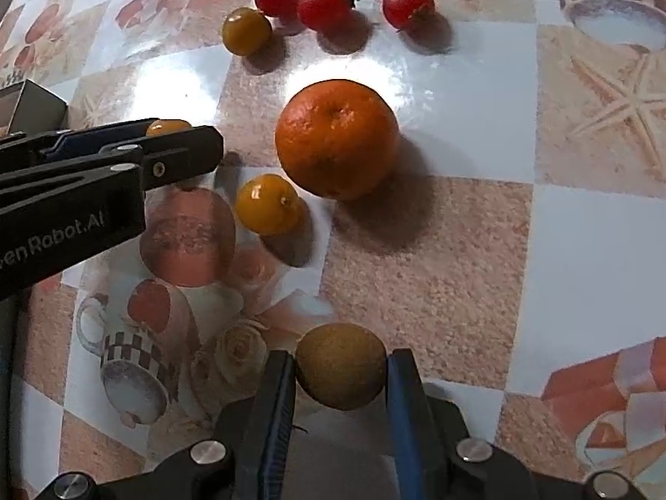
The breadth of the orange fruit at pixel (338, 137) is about 4 cm.
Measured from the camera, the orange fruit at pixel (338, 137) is 13 cm away.
